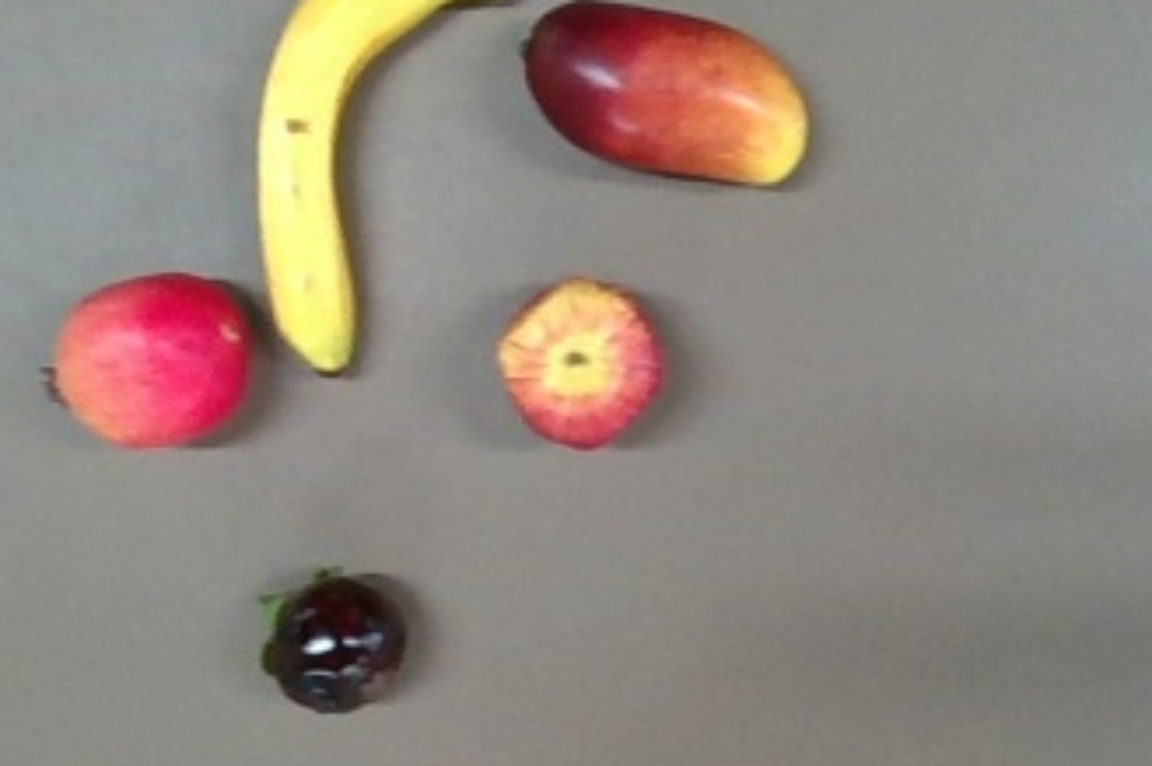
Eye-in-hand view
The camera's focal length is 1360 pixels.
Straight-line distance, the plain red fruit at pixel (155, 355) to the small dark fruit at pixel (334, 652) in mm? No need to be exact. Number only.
146
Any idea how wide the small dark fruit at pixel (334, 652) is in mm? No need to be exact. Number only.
59
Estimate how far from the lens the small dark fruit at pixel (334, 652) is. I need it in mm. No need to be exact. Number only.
588
